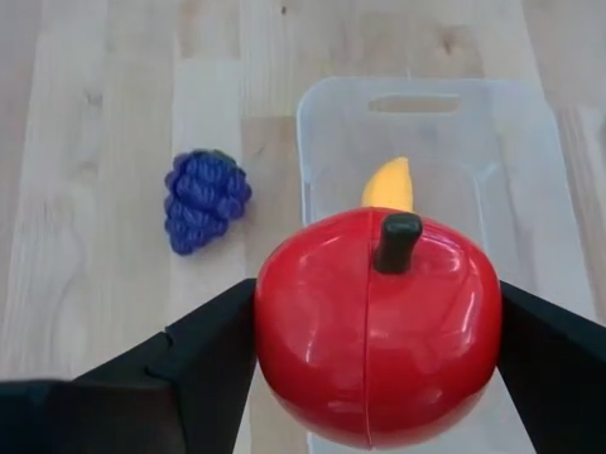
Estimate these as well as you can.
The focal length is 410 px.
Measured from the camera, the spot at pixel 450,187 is 26.9 cm away.
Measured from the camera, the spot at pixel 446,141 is 27.8 cm away.
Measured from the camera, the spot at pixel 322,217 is 26.3 cm away.
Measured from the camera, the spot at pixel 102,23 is 29.8 cm away.
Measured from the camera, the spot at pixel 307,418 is 8.2 cm away.
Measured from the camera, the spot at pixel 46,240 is 25.8 cm away.
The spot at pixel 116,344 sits 24.3 cm from the camera.
